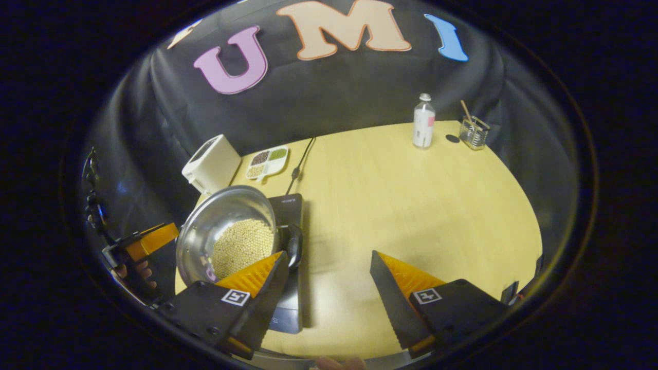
(1) Depth estimate for the yellow table @ 411,205, please. I need it in cm.
Solution: approximately 33.8 cm
(2) Please tell me the depth of point 468,214 as seen from the camera. I need it in cm.
Solution: approximately 27.5 cm
(3) Which is further off, the pot @ 224,223 or point 432,150?
Solution: point 432,150
(4) What's the range from the camera to the black induction cooktop @ 291,205? I need it in cm.
Solution: approximately 34.6 cm
(5) please estimate depth for point 399,117
I need it in cm.
Solution: approximately 54.3 cm
(6) I'd like the distance from the camera to point 460,205. I need it in cm.
Solution: approximately 29.6 cm
(7) Is point 306,245 less than 23 cm away from where the picture was taken? Return a boolean.
Solution: false
